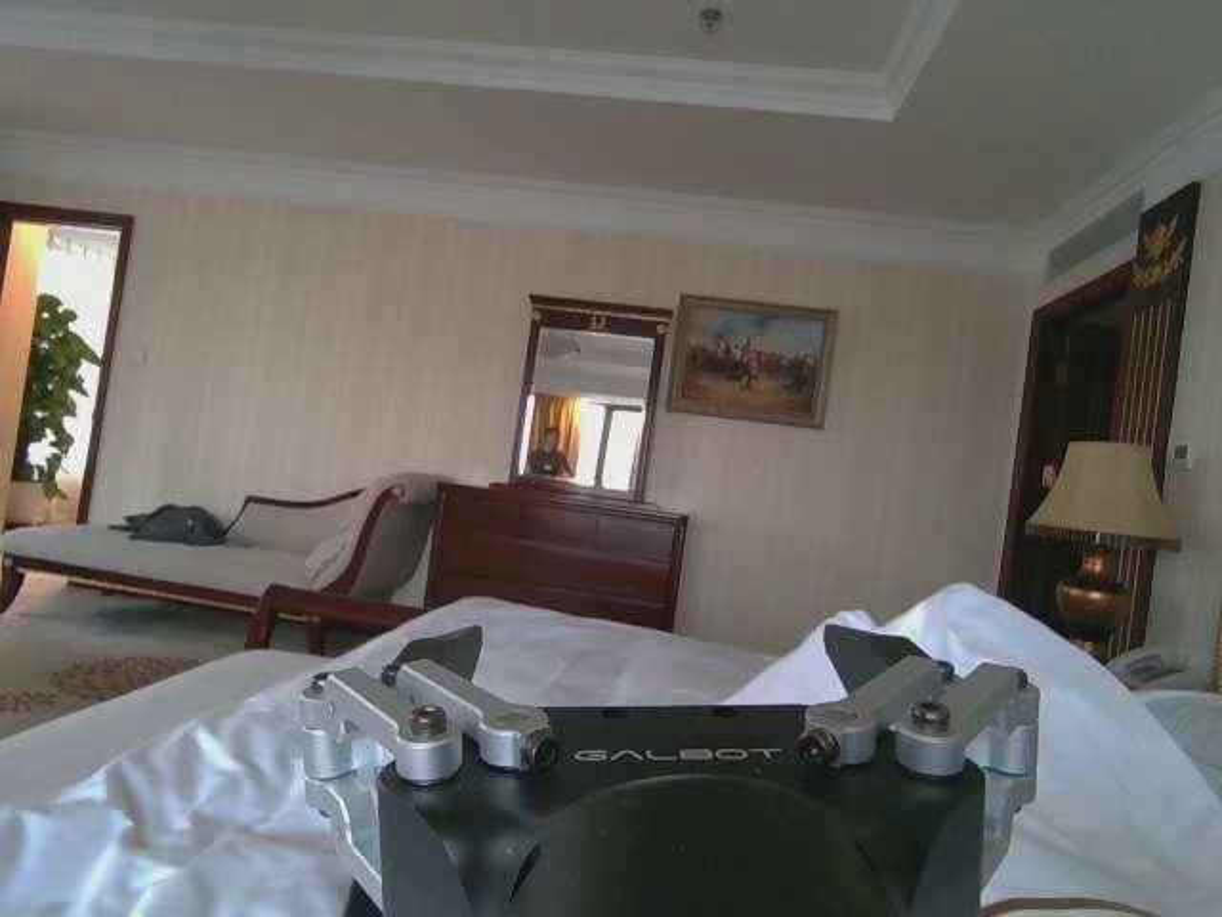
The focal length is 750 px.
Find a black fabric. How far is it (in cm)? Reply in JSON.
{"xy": [172, 524], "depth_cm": 363.0}
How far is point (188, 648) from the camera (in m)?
3.170
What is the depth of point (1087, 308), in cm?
309.9
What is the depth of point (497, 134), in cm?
332.1
